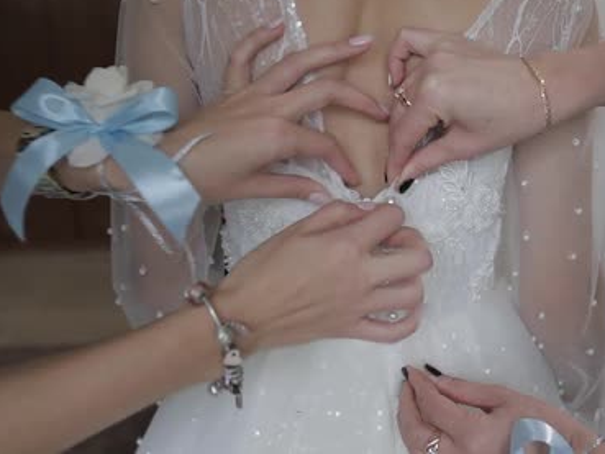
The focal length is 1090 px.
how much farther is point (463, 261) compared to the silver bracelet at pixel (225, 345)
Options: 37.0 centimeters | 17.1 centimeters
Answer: 17.1 centimeters
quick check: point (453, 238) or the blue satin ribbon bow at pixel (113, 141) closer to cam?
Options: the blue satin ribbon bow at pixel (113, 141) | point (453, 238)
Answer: the blue satin ribbon bow at pixel (113, 141)
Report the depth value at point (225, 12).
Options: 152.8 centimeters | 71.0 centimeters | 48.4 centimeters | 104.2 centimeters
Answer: 71.0 centimeters
